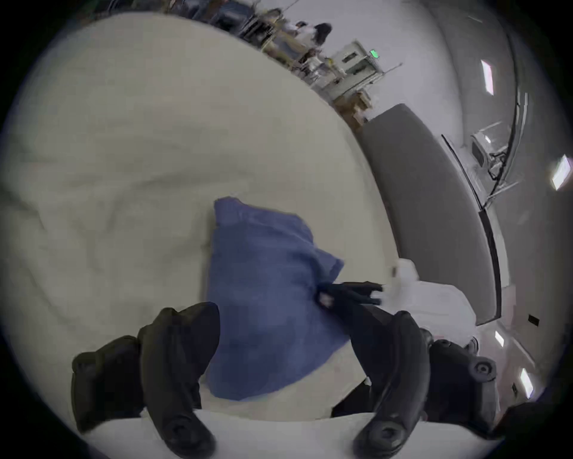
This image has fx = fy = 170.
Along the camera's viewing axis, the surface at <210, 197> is 0.186m out.
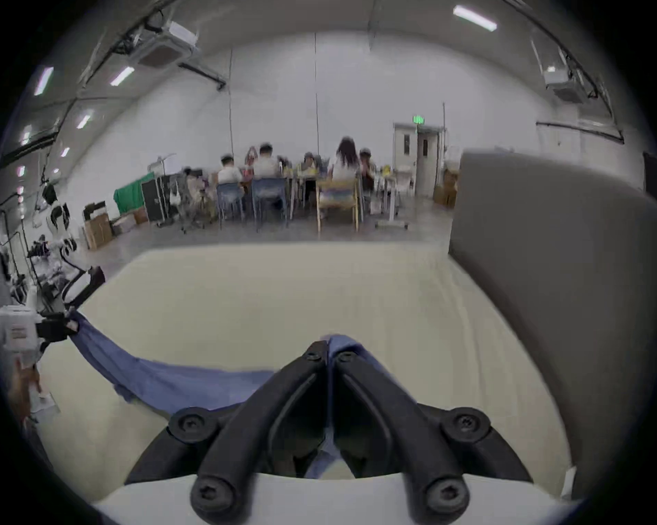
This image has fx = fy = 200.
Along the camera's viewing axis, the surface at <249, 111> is 4.261m out.
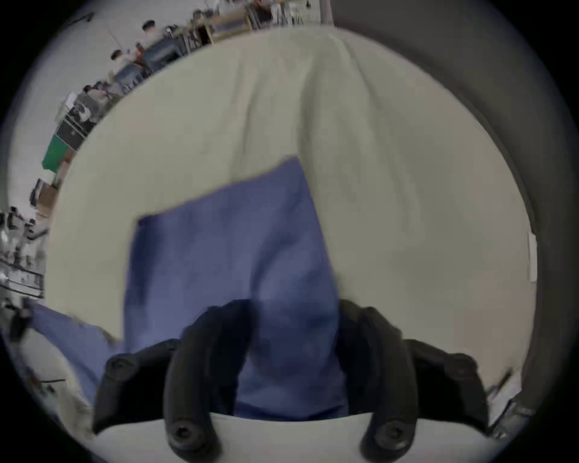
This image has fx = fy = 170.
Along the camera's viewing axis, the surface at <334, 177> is 0.125m out.
